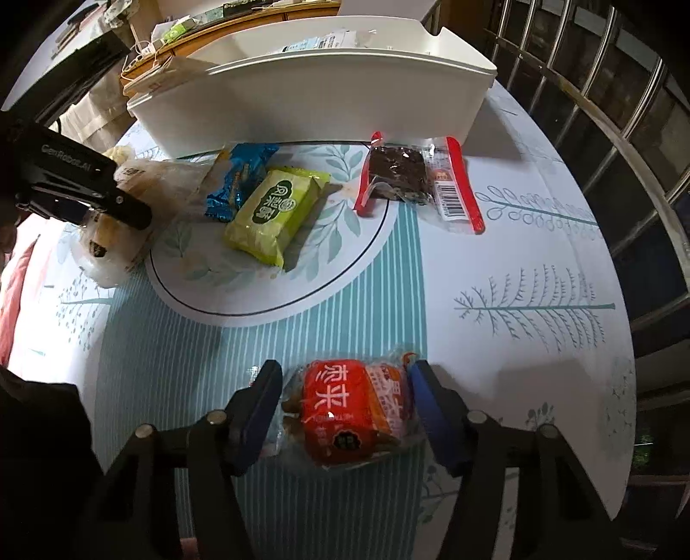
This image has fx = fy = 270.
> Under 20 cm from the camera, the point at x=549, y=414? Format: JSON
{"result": true}
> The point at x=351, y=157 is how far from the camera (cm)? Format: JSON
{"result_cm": 19.6}
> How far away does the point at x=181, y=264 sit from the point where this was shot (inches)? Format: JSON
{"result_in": 6.4}
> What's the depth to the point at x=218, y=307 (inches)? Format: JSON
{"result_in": 5.9}
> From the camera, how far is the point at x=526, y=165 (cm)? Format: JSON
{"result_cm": 19.5}
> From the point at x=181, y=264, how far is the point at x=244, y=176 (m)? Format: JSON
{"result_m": 0.077}
